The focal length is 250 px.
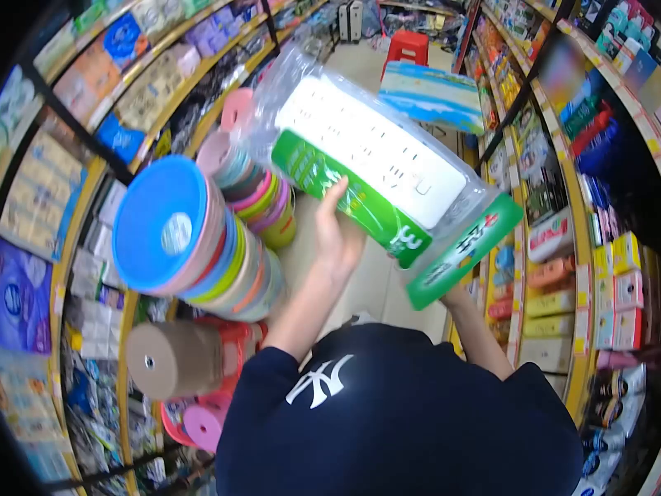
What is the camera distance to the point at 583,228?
1.101 ft

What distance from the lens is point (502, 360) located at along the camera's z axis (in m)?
0.313

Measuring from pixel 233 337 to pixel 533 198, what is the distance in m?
1.266

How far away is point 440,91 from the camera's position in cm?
116.6

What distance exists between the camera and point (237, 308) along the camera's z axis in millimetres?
842

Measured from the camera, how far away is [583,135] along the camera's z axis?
33.4 centimetres

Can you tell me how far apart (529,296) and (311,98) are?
0.703 meters

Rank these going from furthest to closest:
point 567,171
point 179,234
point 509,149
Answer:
point 509,149 → point 179,234 → point 567,171

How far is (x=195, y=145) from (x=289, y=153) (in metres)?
0.929

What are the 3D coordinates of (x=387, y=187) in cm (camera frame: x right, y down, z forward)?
(6.1, -6.5, 26.2)

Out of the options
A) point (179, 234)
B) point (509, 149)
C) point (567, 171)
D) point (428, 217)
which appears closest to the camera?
point (428, 217)

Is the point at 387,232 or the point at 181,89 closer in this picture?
the point at 387,232

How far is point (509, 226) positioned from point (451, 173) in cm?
8.5

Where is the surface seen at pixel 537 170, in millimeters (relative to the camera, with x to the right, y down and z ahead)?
(640, -252, 569)

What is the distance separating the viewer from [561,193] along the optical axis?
51.2 cm

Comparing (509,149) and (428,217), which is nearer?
(428,217)

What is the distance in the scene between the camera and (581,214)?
1.127 feet

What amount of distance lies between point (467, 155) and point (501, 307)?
3.736 feet

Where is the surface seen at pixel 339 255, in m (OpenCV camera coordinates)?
(0.011, 0.008, 0.292)

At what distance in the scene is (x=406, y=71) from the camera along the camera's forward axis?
4.042 feet

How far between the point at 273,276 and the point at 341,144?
33.11 inches

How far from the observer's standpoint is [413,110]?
1.137 m

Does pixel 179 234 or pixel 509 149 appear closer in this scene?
pixel 179 234
